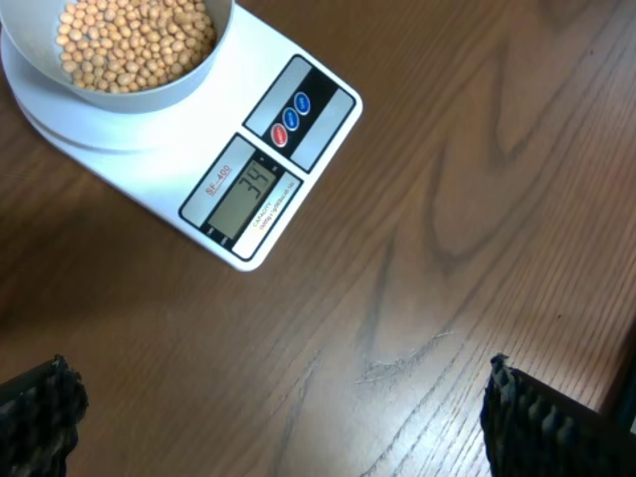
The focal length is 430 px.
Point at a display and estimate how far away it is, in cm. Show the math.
Position in the image: (249, 190)
Endpoints: (220, 230), (264, 169)
Apparent size = √((264 - 220)² + (230 - 169)²) = 75 px
Real size ≈ 5.0 cm
Distance = focal length × real size / apparent size = 430 × 5.0 / 75 = 28.7 cm
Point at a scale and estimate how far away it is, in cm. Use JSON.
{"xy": [217, 159], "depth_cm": 27.7}
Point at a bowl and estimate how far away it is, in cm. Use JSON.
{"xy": [158, 98], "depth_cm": 22.9}
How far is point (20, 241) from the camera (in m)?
0.273
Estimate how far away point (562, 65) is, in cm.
35.7
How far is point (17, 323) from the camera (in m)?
0.264
